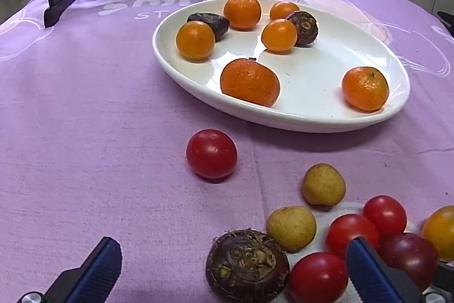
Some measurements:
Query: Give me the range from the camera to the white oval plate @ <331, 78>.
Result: around 26.8 cm
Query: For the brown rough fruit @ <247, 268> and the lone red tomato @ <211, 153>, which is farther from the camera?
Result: the lone red tomato
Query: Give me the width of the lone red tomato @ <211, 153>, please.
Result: around 3.2 cm
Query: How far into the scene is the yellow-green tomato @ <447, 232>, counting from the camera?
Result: around 13.9 cm
